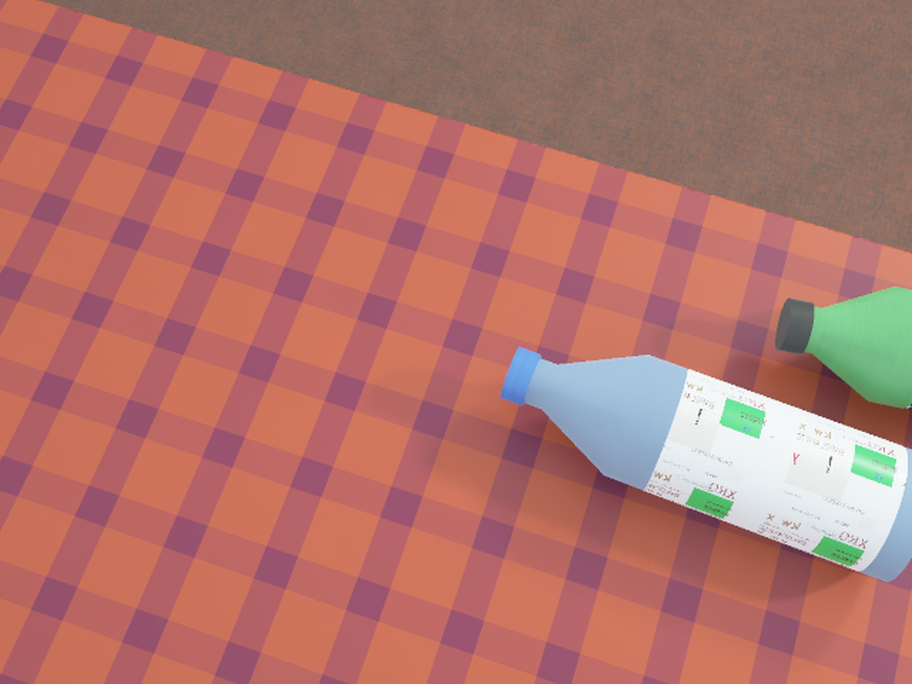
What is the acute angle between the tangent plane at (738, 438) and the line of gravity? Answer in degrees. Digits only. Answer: 85
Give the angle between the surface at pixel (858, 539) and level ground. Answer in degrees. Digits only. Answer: 51
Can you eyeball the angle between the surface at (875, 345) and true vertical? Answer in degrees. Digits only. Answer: 50
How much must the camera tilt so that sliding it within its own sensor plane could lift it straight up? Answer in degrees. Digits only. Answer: 68
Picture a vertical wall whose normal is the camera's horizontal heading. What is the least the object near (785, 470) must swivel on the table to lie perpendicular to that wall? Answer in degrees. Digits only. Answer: 69
